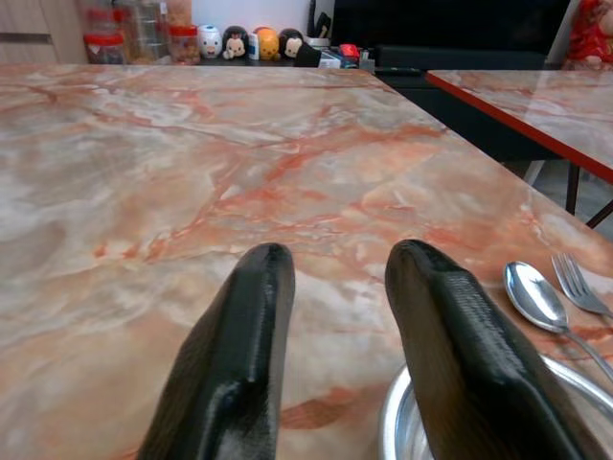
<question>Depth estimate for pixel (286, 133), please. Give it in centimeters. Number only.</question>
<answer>51.6</answer>
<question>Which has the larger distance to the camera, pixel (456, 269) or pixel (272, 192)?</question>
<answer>pixel (272, 192)</answer>
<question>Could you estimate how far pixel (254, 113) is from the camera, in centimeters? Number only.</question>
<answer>56.8</answer>
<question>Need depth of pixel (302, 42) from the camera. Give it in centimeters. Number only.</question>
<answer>147.9</answer>
